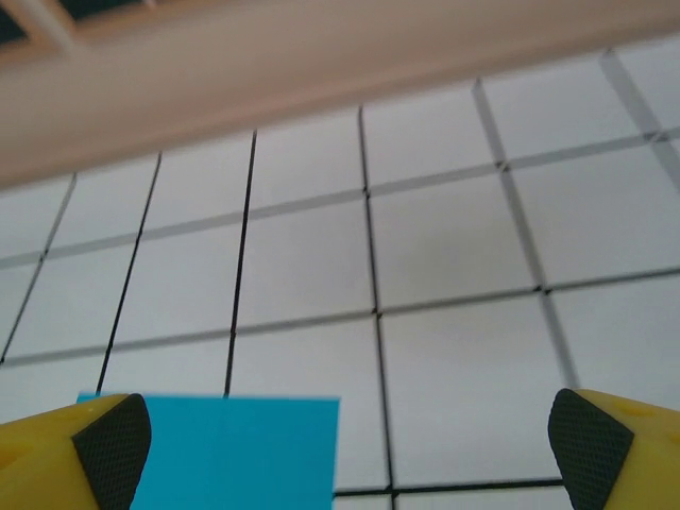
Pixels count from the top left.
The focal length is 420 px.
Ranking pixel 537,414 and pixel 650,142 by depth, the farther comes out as pixel 650,142.
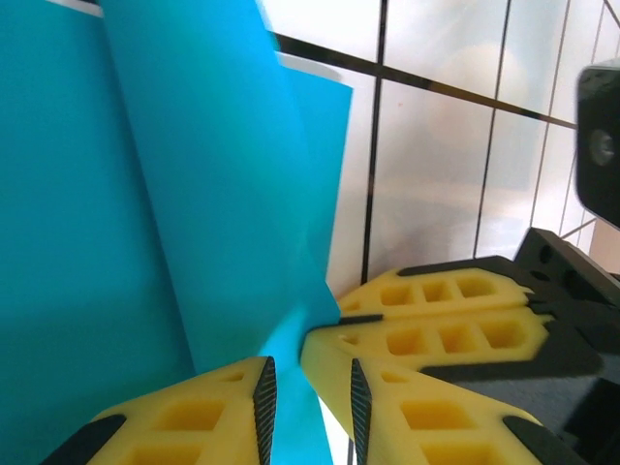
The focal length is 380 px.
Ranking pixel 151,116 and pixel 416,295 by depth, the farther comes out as pixel 416,295.
